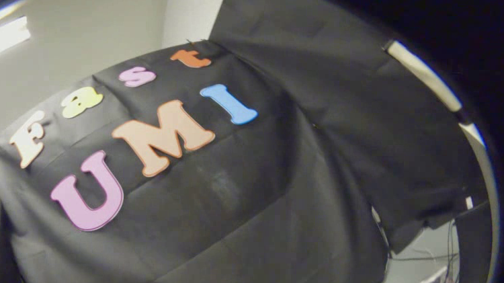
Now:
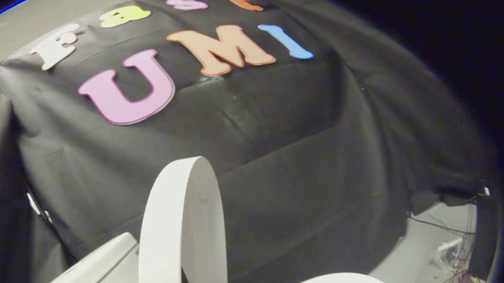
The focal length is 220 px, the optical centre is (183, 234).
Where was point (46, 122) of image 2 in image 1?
[30, 223]
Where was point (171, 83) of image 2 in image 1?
[119, 188]
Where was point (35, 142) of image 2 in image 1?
[24, 241]
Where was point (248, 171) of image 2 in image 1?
[194, 264]
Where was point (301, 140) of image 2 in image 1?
[245, 223]
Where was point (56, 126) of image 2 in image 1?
[38, 228]
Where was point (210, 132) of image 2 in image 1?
[157, 233]
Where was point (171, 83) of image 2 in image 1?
[120, 189]
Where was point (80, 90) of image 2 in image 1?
[51, 195]
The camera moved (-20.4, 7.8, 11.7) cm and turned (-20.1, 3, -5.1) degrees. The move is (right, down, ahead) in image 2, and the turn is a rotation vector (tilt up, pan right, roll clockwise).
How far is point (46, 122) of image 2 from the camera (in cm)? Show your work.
Same point in image 1: (30, 223)
Lens distortion: too large to triangulate
Depth ≈ 56.2 cm
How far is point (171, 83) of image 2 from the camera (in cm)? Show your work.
Same point in image 1: (120, 189)
Lens distortion: too large to triangulate
Depth ≈ 53.3 cm
